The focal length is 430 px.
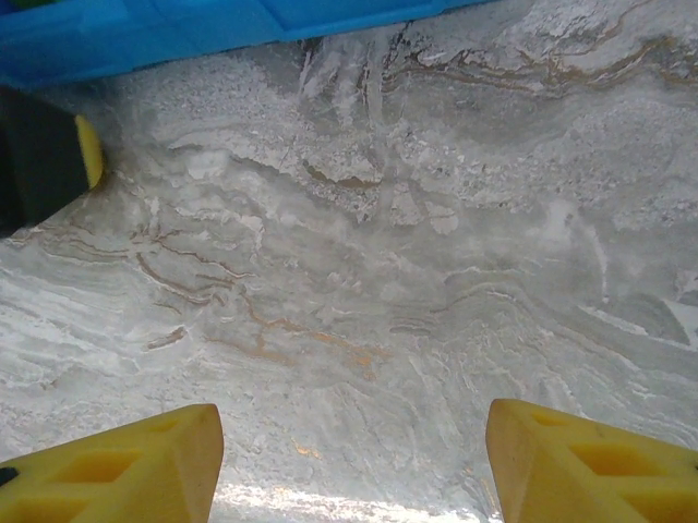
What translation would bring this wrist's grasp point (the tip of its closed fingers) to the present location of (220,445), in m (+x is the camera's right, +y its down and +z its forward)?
(-0.030, 0.005, 0.001)

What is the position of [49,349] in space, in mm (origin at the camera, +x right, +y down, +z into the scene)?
(-169, 49, 237)

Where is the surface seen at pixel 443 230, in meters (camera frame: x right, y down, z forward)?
(0.040, -0.014, 0.184)

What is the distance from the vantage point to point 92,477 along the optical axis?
0.071m

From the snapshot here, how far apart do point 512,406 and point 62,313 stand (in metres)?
0.247

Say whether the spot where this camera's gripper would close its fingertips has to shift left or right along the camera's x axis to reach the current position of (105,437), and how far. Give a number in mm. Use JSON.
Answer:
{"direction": "left", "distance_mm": 44}

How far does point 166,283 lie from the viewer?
22.1 centimetres

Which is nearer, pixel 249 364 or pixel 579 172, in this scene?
pixel 579 172

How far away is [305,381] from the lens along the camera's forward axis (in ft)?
0.634

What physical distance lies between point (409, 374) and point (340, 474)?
0.053 meters

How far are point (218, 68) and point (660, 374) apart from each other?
246mm

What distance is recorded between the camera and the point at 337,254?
0.196 m

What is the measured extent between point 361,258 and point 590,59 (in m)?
0.127

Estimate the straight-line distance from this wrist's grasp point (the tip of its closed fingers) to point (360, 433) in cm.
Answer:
9.9

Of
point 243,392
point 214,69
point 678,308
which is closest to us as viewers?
point 678,308

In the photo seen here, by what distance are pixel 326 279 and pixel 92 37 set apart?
15.1cm

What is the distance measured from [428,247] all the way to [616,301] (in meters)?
0.075

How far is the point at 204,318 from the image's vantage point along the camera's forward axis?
212 mm

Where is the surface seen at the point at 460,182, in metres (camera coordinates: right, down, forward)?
(0.048, -0.034, 0.184)

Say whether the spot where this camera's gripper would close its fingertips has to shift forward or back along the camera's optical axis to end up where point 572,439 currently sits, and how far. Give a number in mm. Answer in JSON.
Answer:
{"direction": "back", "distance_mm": 22}

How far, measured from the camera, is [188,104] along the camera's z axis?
0.755 feet

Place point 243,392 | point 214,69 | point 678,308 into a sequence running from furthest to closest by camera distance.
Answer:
point 214,69, point 243,392, point 678,308

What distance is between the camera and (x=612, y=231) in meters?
0.165

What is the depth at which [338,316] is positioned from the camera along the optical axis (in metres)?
0.193

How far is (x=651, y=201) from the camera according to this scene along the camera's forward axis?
163mm

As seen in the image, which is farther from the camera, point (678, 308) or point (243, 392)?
point (243, 392)

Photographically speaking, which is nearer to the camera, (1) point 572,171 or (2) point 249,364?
(1) point 572,171
